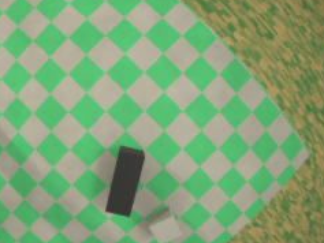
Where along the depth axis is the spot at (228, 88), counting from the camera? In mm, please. 368
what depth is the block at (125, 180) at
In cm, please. 31.5
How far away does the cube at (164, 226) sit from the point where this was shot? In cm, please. 33.6
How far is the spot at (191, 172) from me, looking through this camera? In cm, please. 37.1
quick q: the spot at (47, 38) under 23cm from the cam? No
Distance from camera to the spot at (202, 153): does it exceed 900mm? No
